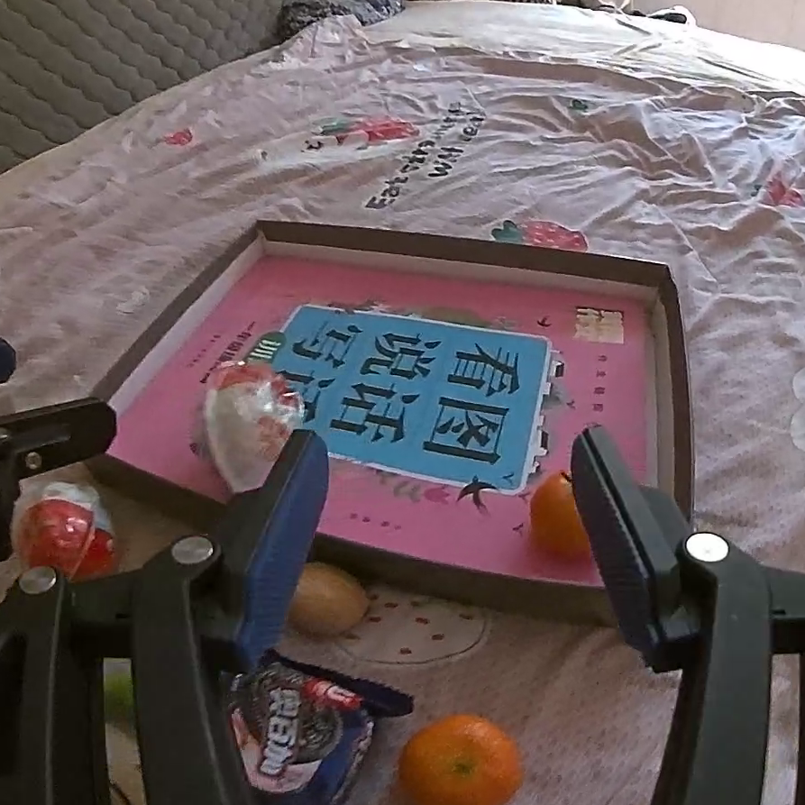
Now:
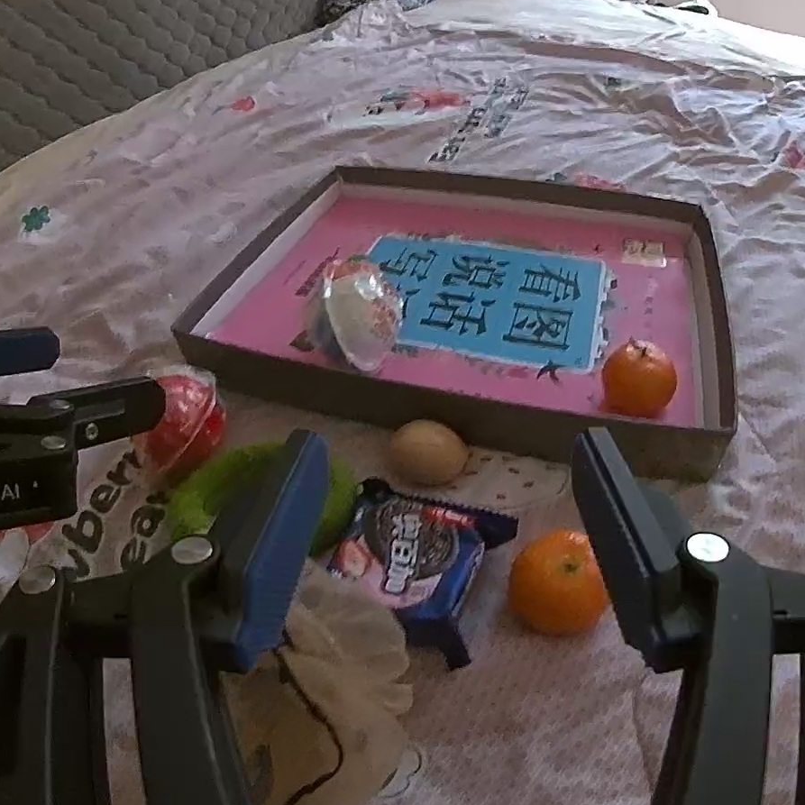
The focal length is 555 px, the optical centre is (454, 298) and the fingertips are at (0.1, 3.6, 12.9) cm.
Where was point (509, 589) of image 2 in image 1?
[400, 775]
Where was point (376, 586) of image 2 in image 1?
[252, 765]
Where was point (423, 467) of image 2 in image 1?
[313, 618]
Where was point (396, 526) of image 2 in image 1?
[274, 701]
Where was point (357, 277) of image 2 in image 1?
[243, 389]
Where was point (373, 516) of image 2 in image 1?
[250, 686]
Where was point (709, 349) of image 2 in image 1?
[667, 455]
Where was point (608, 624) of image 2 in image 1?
out of view
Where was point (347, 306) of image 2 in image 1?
[230, 427]
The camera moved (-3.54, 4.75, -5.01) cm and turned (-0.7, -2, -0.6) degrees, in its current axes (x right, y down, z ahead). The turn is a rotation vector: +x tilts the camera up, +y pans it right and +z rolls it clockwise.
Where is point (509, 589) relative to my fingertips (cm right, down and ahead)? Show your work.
Match in image 1: (400, 775)
Lens distortion: too large to triangulate
Depth by eye ≈ 18.5 cm
Right of the camera ≈ 2.1 cm
Down from the camera ≈ 10.8 cm
Offset = (right, down, depth) - fingertips = (2.1, 10.8, 18.5) - (0.1, 3.6, 12.9) = (2.0, 7.2, 5.6) cm
Would closing now pinch that exact spot? no
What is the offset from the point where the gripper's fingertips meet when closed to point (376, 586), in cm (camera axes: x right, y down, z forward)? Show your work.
Match in image 1: (252, 765)
Lens distortion: too large to triangulate
Depth by eye ≈ 17.7 cm
Right of the camera ≈ -2.8 cm
Down from the camera ≈ 10.2 cm
Offset = (right, down, depth) - fingertips = (-2.8, 10.2, 17.7) - (0.1, 3.6, 12.9) = (-2.9, 6.6, 4.8) cm
Would closing now pinch that exact spot? no
